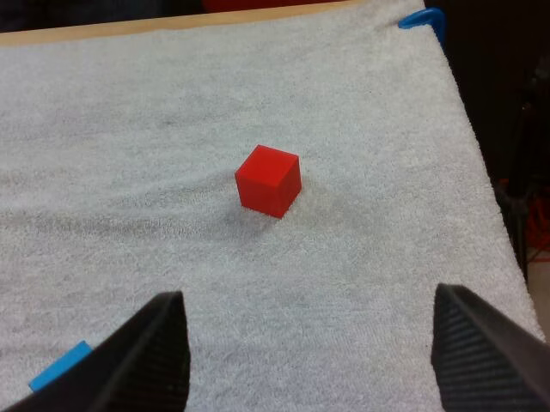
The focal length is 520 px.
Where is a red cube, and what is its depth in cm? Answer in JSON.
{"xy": [268, 179], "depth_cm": 41.5}
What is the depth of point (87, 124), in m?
0.549
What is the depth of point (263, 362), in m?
0.348
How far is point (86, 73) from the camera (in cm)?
61.8
